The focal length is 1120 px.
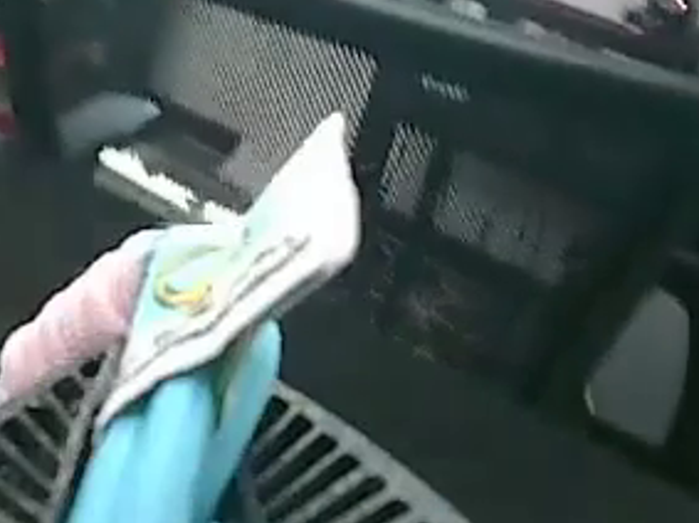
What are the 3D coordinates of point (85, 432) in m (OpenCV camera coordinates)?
(-0.026, 0.017, 0.111)

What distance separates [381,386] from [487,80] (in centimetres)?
17.0

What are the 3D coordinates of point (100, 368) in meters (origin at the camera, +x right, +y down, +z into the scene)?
(-0.027, 0.012, 0.119)

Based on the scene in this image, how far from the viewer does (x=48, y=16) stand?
0.713 meters

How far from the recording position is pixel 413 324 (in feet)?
2.338

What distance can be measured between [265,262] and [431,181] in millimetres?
555

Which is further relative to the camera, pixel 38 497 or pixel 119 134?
pixel 119 134

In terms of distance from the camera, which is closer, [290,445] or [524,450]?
[290,445]

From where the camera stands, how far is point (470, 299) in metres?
0.696

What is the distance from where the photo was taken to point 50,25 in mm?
714

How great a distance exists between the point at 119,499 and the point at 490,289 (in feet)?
1.952

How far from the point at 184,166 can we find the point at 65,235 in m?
0.115

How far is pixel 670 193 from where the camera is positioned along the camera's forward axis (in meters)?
0.612

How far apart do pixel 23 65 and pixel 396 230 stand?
0.284 meters

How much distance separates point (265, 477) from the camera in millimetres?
109

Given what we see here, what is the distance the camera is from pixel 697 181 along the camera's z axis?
60.3 cm

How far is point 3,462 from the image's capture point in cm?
10.6

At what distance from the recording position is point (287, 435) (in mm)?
115

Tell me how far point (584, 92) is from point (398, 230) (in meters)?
0.150

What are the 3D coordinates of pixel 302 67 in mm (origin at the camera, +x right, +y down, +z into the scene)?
(-27, -115, 657)
